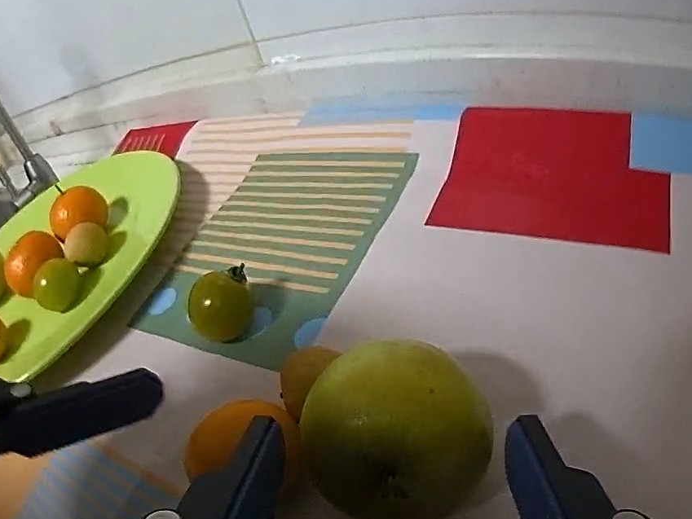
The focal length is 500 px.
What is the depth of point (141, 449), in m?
0.167
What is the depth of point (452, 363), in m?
0.120
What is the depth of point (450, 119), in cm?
25.2
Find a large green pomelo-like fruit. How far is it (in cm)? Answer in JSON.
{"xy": [395, 438], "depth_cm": 10.6}
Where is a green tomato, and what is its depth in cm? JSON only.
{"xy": [219, 306], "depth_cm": 18.3}
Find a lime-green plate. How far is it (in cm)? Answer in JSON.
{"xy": [142, 194], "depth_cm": 28.2}
